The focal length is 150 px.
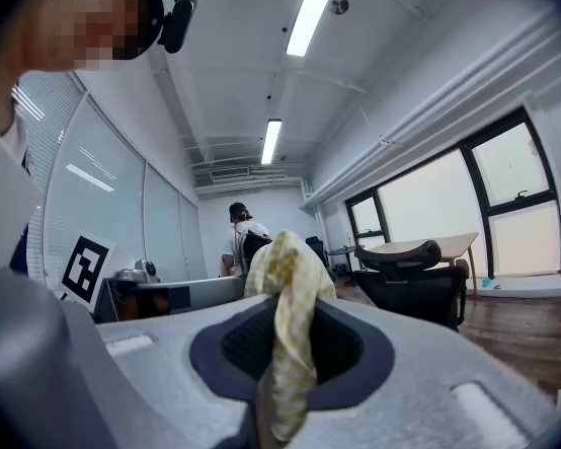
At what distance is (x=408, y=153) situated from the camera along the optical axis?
5.371 feet

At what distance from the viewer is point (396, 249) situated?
1.619 metres

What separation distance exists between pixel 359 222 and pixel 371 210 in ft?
1.667

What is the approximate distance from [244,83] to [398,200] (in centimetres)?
327.0

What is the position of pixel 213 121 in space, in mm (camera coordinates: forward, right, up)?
(2484, -1333, 1972)

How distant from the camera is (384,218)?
2.633 m

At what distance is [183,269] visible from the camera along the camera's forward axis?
94.11 inches

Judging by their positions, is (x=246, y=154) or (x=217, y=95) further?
(x=246, y=154)

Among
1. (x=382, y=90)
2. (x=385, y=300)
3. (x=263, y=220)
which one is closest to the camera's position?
(x=385, y=300)

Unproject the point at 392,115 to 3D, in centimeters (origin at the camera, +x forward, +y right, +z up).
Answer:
(156.0, 159.3, 157.9)

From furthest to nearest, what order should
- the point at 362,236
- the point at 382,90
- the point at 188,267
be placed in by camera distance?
the point at 362,236
the point at 188,267
the point at 382,90

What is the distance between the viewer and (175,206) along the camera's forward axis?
2.480 meters

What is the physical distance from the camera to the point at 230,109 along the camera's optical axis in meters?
2.320

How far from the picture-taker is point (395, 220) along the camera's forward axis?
7.900 ft

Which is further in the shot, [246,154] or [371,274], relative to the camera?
[246,154]

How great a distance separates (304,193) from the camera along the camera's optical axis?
4.266m

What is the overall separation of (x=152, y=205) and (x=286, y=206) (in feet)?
10.901

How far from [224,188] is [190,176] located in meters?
0.882

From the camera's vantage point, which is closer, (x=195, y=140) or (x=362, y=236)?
(x=195, y=140)

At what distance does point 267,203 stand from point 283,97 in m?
2.765

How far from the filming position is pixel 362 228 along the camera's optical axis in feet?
11.082

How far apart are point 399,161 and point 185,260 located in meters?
3.952

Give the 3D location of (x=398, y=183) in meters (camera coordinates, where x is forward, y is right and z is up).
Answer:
(2.189, 2.072, 0.705)
